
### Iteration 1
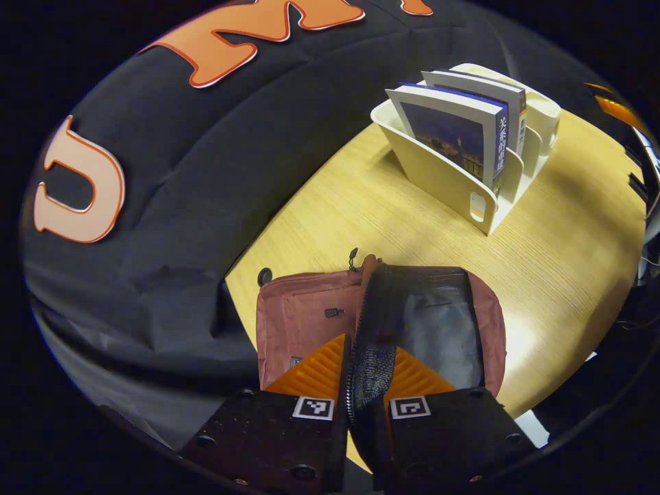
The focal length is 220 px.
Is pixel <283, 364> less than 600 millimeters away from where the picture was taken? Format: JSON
{"estimate": true}

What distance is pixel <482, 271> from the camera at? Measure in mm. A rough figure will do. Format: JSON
{"estimate_mm": 306}

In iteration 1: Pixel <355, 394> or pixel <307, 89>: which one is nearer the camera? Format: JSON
{"estimate": "pixel <355, 394>"}

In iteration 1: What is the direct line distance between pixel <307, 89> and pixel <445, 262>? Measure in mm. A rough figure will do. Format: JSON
{"estimate_mm": 462}


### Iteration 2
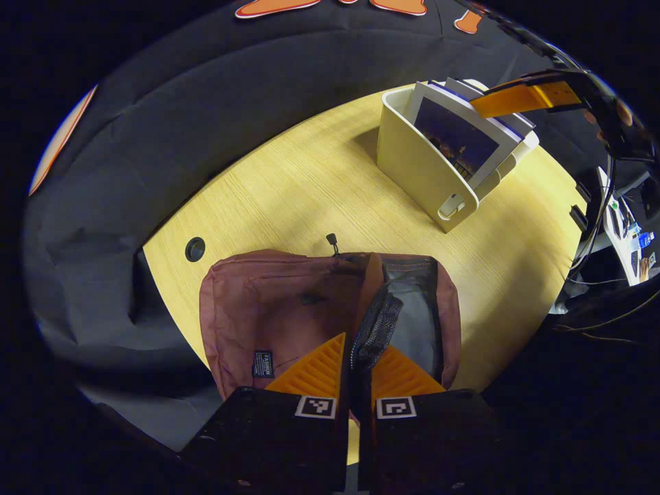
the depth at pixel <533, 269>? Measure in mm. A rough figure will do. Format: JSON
{"estimate_mm": 346}

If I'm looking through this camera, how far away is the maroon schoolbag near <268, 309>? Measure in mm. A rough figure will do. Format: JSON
{"estimate_mm": 274}


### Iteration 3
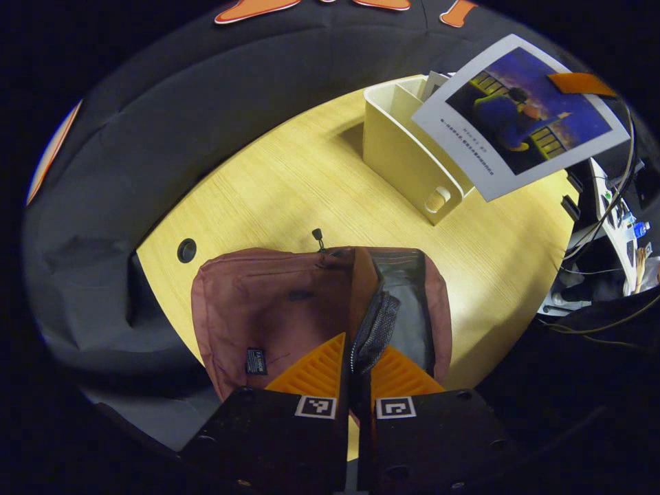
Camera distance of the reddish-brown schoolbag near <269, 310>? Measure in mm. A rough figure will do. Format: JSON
{"estimate_mm": 279}

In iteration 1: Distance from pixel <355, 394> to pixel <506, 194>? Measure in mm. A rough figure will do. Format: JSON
{"estimate_mm": 413}

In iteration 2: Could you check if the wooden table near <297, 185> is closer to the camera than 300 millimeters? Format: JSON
{"estimate": false}


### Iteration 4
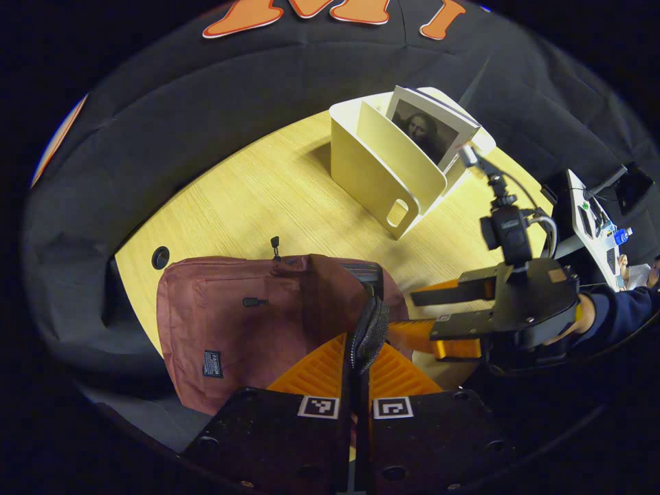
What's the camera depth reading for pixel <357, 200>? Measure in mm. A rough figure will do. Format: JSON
{"estimate_mm": 453}

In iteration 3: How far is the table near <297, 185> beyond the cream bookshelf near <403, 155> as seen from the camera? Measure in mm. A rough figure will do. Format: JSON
{"estimate_mm": 118}

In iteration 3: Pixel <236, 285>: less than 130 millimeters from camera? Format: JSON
{"estimate": false}

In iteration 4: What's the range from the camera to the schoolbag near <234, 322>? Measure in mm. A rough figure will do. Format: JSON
{"estimate_mm": 269}

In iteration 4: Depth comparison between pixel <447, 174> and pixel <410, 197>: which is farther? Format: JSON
{"estimate": "pixel <447, 174>"}

